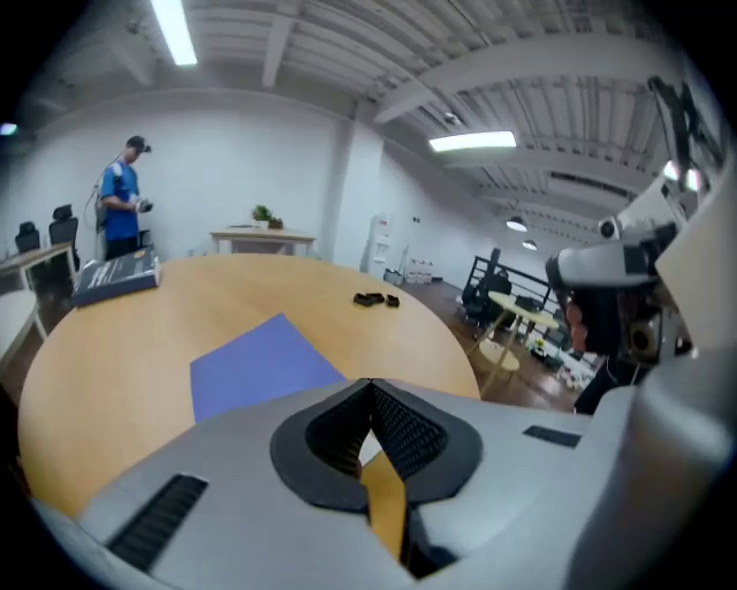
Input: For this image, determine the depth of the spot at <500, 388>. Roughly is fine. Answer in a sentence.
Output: The spot at <500, 388> appears at a camera distance of 1.2 meters.
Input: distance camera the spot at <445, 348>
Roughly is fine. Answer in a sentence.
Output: The camera's distance to the spot at <445, 348> comes out to 0.3 meters.
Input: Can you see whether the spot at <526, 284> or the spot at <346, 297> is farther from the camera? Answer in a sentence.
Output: Depth comparison of the spot at <526, 284> and the spot at <346, 297>: the farther is the spot at <526, 284>.
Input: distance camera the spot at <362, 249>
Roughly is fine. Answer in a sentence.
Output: The estimated depth of the spot at <362, 249> from the camera is 2.9 meters.
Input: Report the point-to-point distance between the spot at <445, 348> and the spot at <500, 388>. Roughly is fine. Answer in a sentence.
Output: The distance separating the spot at <445, 348> and the spot at <500, 388> is roughly 1.5 meters.
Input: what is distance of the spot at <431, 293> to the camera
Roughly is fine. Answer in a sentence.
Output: From the lens, the spot at <431, 293> is about 3.5 meters away.
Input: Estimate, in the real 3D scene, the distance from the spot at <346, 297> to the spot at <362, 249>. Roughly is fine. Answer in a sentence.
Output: The distance of the spot at <346, 297> from the spot at <362, 249> is about 2.6 meters.
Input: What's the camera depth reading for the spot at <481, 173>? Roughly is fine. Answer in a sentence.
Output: The spot at <481, 173> has a depth from the camera of 3.3 meters.
